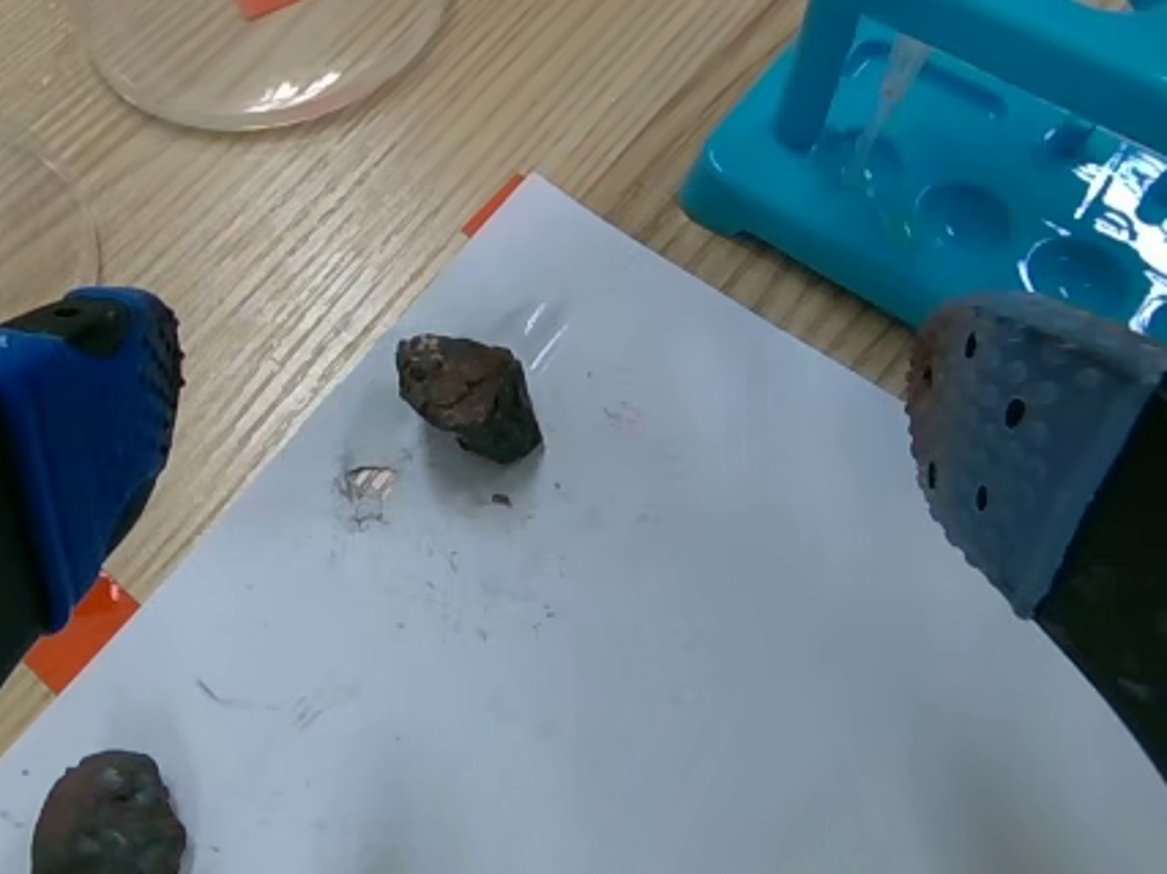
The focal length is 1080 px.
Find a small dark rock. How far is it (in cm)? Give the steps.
Location: (468, 394)
Edges: (400, 380), (535, 414)
Span in the image = √((535 − 400)² + (414 − 380)²) = 139 px
Actual span ≈ 2.5 cm
Depth = focal length × actual span / span in the image = 1080 × 2.5 / 139 = 19.4 cm
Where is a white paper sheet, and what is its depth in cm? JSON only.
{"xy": [742, 730], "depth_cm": 17.2}
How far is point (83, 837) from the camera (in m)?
0.154
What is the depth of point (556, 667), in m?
0.179
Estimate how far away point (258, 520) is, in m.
0.196
